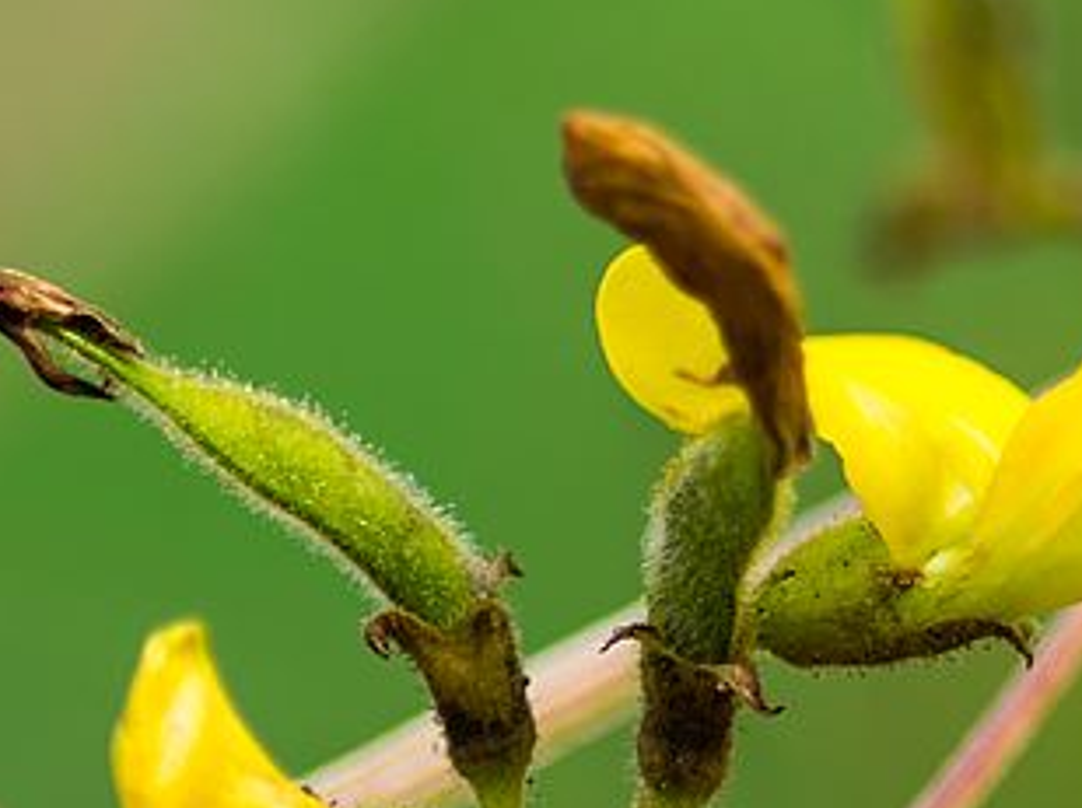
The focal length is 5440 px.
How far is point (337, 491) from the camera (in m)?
0.124
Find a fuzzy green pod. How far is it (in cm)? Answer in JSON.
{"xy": [313, 484], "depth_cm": 12.3}
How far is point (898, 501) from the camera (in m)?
0.122
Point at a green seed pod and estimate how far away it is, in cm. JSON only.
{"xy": [702, 603], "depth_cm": 12.1}
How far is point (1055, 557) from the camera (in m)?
0.122
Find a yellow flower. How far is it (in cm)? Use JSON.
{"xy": [1017, 449], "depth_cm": 12.2}
